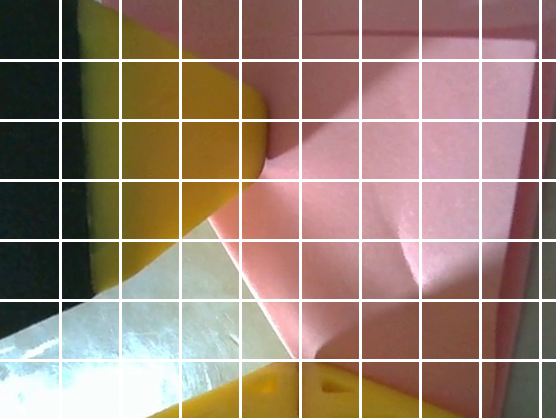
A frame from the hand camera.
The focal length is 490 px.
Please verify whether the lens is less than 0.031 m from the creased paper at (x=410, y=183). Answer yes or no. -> No.
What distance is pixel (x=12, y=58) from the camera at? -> 0.052 m.
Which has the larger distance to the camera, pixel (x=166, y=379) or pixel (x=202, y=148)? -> Pixel (x=166, y=379).
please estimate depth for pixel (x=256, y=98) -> 0.083 m.
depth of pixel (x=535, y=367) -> 0.066 m.
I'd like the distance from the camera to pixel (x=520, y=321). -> 0.066 m.
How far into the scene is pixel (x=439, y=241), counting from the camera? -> 0.072 m.
